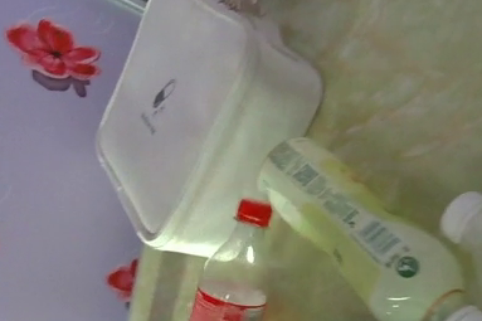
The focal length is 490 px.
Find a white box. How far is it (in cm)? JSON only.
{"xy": [210, 92], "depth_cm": 42.6}
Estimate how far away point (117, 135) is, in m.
0.564
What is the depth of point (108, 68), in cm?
69.7
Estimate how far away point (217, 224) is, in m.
0.468
